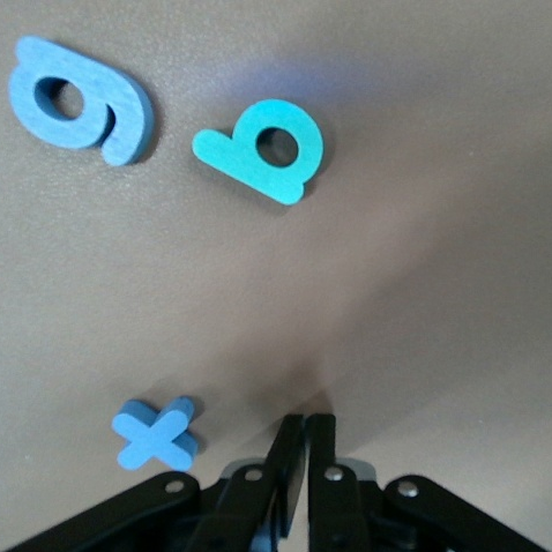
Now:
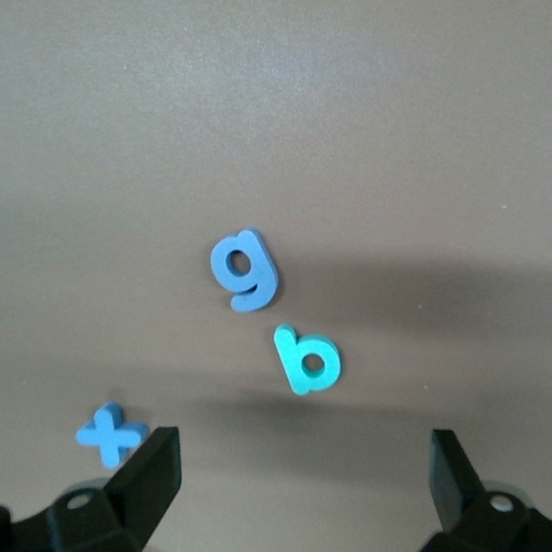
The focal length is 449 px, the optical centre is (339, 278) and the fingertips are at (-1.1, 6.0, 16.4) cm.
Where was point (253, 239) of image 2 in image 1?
[43, 45]
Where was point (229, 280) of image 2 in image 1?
[71, 132]
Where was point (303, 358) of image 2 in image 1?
[257, 149]
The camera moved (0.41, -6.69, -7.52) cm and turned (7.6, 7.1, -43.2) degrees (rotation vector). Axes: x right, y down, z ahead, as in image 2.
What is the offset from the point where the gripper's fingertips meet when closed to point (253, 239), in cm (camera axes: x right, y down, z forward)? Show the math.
Same point in image 1: (43, 45)
Lens distortion: small
Without the rotation = (43, 45) rotated by (-7.6, -7.1, 43.2) degrees = (214, -51)
Shift in y = -51 - 239 = -290 px
Pixels from centre = -51 - 278 = -329 px
Depth = (focal length · move down - pixels from centre · move ahead) / shift = (449 · (-6.69) - (-329) · (-7.52)) / (-290) = (-3003.81 - 2474.08) / (-290) = -5477.89 / (-290) = 18.9 cm
Right of the camera = (x - centre x) · depth / focal length = (253 - 339) · 18.9 / 449 = -3.6 cm
Down from the camera = (y - centre y) · depth / focal length = (239 - 278) · 18.9 / 449 = -1.6 cm
From the fingertips = (right, down, depth) - fingertips = (-3.6, -1.6, 18.9) - (-1.1, 6.0, 16.4) = (-2.5, -7.6, 2.5) cm
If I closed now, would that point be between the fingertips? no
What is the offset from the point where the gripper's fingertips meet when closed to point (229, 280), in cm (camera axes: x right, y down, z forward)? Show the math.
Same point in image 1: (71, 132)
Lens distortion: small
Without the rotation = (71, 132) rotated by (-7.6, -7.1, 43.2) degrees = (172, 22)
Shift in y = 22 - 280 = -258 px
Pixels from centre = 22 - 278 = -256 px
Depth = (focal length · move down - pixels from centre · move ahead) / shift = (449 · (-6.69) - (-256) · (-7.52)) / (-258) = (-3003.81 - 1925.12) / (-258) = -4928.93 / (-258) = 19.1 cm
Right of the camera = (x - centre x) · depth / focal length = (229 - 339) · 19.1 / 449 = -4.7 cm
Down from the camera = (y - centre y) · depth / focal length = (280 - 278) · 19.1 / 449 = 0.1 cm
From the fingertips = (right, down, depth) - fingertips = (-4.7, 0.1, 19.1) - (-1.1, 6.0, 16.4) = (-3.6, -5.9, 2.7) cm
If I closed now, would that point be between the fingertips? no
